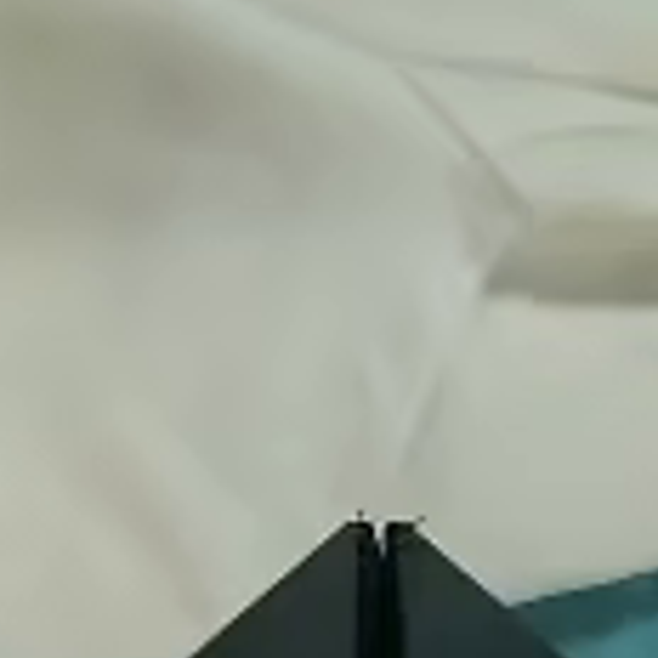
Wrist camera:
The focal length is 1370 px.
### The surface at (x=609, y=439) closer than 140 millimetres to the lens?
no

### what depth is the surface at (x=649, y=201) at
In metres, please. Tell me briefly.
The estimated depth of the surface at (x=649, y=201) from the camera is 0.344 metres.

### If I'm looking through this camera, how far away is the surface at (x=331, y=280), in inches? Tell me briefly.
The surface at (x=331, y=280) sits 11.9 inches from the camera.

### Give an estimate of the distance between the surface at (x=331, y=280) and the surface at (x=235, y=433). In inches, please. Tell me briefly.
The real-world distance between the surface at (x=331, y=280) and the surface at (x=235, y=433) is approximately 1.6 inches.

